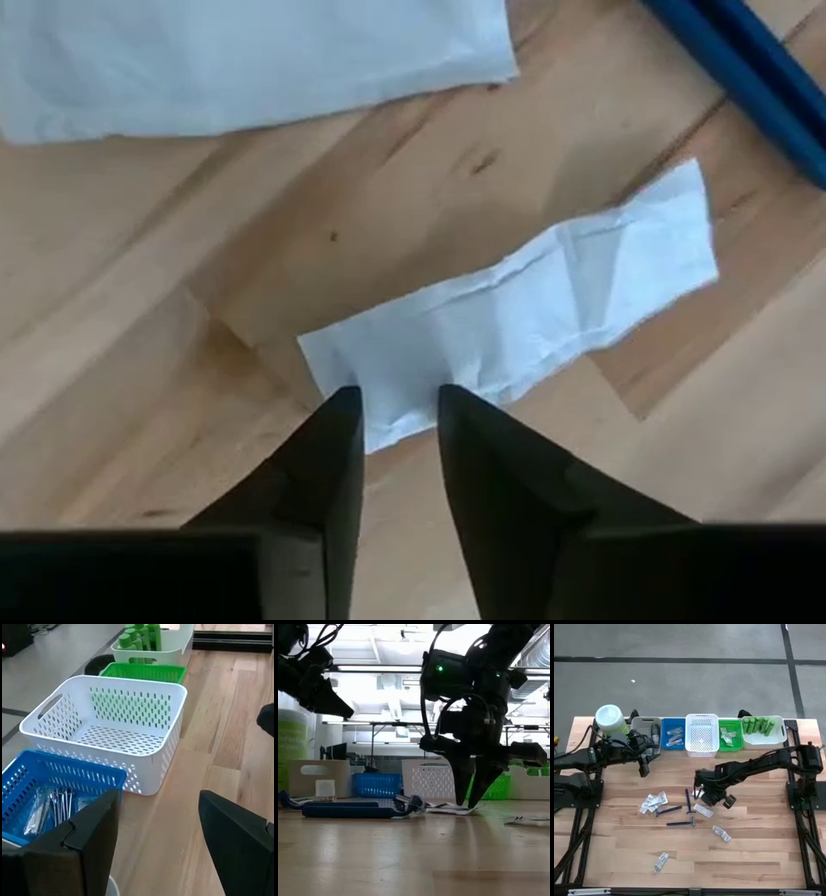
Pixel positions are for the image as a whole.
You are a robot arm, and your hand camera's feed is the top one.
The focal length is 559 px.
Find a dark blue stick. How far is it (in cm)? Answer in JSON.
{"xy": [758, 86], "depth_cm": 10.6}
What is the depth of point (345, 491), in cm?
7.3
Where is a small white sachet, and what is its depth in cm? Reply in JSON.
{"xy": [534, 310], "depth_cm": 10.8}
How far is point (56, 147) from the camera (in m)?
0.093
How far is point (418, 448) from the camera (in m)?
0.114
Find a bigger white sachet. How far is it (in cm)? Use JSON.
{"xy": [223, 62], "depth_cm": 9.4}
